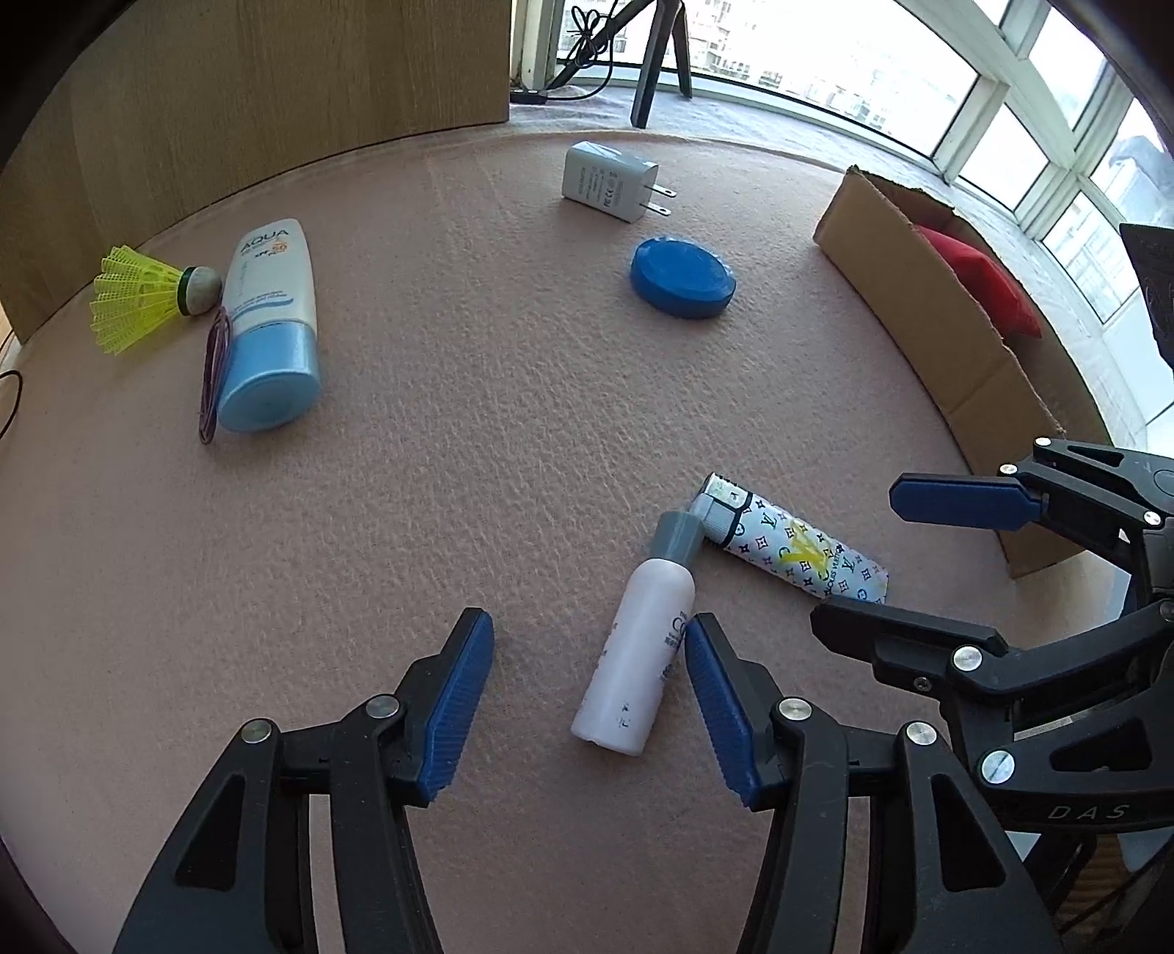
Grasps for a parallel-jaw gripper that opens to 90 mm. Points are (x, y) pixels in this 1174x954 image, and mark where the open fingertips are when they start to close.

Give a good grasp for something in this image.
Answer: [[610, 258], [749, 311]]

